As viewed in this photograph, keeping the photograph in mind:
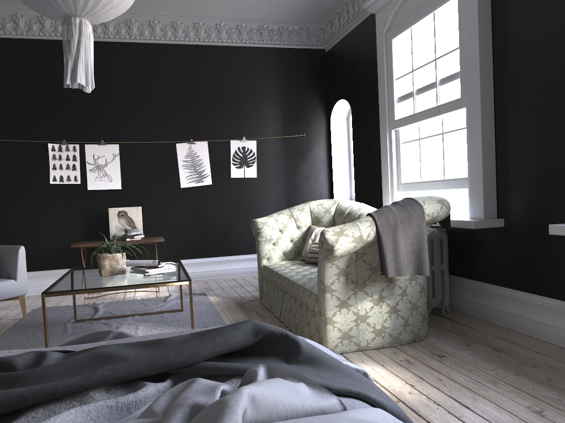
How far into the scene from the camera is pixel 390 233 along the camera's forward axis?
3.42 meters

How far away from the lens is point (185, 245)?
733 centimetres

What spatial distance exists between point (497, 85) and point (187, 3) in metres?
4.45

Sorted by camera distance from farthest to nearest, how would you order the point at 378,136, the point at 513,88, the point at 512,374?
the point at 378,136 > the point at 513,88 > the point at 512,374

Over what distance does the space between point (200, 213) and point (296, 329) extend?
11.9 ft

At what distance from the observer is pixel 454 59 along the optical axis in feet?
14.7

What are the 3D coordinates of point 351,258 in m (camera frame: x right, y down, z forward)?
(0.51, 0.27, 3.57)

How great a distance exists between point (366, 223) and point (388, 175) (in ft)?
8.07

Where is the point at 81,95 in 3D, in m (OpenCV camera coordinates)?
(-2.83, -1.77, 6.88)

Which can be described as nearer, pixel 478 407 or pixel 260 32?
pixel 478 407

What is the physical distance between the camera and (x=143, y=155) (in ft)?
23.4

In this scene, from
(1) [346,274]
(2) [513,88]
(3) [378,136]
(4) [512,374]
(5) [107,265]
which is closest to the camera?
(4) [512,374]

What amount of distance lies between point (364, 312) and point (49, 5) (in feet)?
9.21

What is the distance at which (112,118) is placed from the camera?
23.0 ft

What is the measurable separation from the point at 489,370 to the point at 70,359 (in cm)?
269

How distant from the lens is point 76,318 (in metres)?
5.00

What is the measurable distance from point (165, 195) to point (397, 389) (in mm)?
5135

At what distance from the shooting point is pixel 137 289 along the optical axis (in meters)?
6.80

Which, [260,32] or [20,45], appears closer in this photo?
[20,45]

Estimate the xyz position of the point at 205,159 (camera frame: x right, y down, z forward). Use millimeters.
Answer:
(-1159, -932, 7363)

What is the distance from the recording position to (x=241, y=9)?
23.0 feet

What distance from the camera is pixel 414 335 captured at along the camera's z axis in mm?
3803

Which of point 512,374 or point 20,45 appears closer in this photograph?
point 512,374
